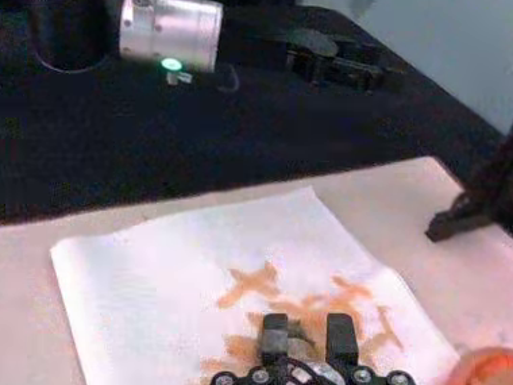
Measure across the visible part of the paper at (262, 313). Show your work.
Real span ≈ 22.6 cm
Edge pixels: (82, 364), (397, 275)
Span in the image = √((397 - 82)² + (364 - 275)²) = 327 px
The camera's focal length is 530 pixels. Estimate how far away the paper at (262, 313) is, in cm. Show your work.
Distance from the camera = focal length · real span / span in the image = 530 · 22.6 / 327 = 36.6 cm
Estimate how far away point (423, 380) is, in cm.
34.5
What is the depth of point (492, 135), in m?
0.636
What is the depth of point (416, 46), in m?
0.775
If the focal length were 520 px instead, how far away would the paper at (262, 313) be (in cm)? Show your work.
Distance from the camera = focal length · real span / span in the image = 520 · 22.6 / 327 = 35.9 cm
